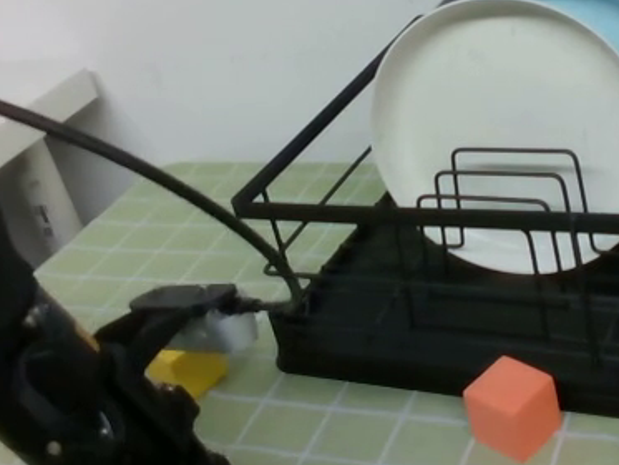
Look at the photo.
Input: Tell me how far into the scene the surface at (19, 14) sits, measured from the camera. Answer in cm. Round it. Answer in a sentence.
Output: In this image, the depth of the surface at (19, 14) is roughly 105 cm.
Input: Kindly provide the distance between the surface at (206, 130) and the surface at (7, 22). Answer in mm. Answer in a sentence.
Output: The direct distance between the surface at (206, 130) and the surface at (7, 22) works out to 239 mm.
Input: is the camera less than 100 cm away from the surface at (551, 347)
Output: yep
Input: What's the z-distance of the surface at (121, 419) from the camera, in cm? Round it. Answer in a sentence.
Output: Measured from the camera, the surface at (121, 419) is 46 cm away.
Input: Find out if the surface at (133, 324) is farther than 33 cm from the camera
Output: yep
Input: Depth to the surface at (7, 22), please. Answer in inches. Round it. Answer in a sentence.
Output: Looking through the camera, the surface at (7, 22) is about 42 in away.
